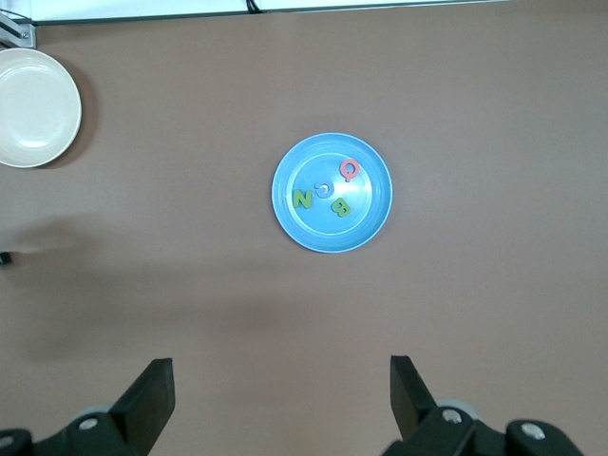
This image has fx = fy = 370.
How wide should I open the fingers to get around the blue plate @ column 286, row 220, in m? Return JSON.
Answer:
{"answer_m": 0.200}
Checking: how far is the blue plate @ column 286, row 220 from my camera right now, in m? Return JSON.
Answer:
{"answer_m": 0.616}
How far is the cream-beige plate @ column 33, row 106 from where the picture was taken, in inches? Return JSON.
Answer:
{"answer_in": 25.0}
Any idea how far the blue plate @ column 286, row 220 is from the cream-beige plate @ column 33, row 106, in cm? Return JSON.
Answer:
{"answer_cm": 48.5}
